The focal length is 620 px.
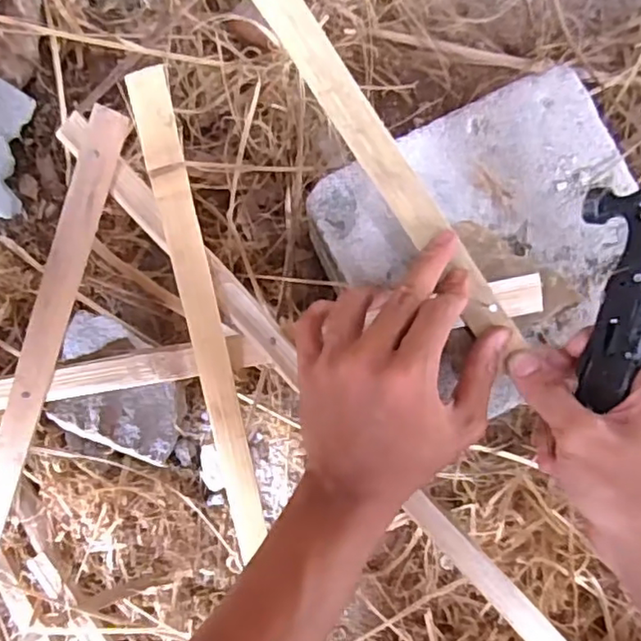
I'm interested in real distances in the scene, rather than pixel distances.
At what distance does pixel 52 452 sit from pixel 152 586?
125 millimetres

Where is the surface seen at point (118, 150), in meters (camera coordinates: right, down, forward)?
(-0.125, -0.103, 0.385)

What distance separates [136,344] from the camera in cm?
41.5

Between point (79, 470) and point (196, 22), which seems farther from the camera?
point (196, 22)

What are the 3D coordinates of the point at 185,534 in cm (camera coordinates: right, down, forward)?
(-10.5, 16.6, 45.7)

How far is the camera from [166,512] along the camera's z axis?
0.457 m

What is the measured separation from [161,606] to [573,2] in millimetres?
592

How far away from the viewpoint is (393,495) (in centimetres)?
33.7

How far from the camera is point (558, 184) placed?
0.434 metres

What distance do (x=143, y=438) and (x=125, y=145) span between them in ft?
0.631

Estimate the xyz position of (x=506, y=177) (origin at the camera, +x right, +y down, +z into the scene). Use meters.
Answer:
(0.121, -0.092, 0.431)

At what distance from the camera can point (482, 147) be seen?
0.436m

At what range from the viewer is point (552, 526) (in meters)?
0.457

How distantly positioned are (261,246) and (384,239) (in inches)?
4.33

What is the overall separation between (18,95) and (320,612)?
16.71 inches

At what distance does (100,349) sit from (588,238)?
33.0 cm

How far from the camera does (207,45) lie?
0.511 metres

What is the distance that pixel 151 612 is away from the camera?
17.46 inches

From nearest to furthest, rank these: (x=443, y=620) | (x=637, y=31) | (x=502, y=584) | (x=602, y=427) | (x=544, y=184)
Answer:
(x=602, y=427), (x=502, y=584), (x=544, y=184), (x=443, y=620), (x=637, y=31)

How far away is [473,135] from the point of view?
438 millimetres

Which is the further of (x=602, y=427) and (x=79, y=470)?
(x=79, y=470)

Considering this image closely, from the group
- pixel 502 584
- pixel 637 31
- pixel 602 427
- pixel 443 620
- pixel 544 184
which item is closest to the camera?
pixel 602 427

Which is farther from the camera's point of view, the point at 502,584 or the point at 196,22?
the point at 196,22
